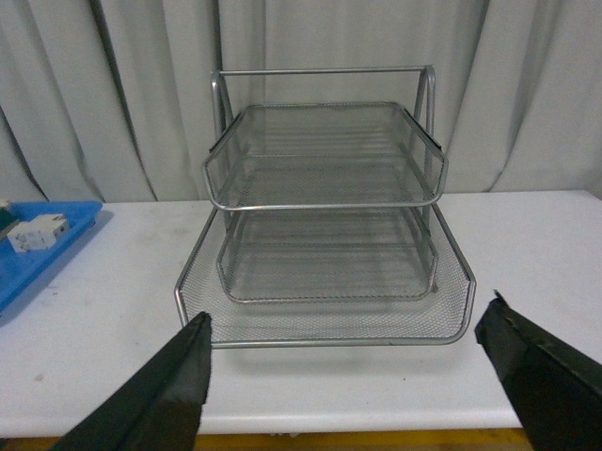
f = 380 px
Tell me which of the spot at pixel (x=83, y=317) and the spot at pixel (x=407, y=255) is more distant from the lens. The spot at pixel (x=407, y=255)
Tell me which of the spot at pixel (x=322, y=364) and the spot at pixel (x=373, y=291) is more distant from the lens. The spot at pixel (x=373, y=291)
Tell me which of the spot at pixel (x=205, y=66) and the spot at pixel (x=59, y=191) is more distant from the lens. The spot at pixel (x=59, y=191)
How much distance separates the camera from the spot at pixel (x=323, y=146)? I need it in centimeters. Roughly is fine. About 69 centimeters
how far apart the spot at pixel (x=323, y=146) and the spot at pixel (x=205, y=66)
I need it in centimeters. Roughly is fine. About 24 centimeters
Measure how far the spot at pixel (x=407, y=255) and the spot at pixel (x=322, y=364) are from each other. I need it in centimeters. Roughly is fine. About 25 centimeters
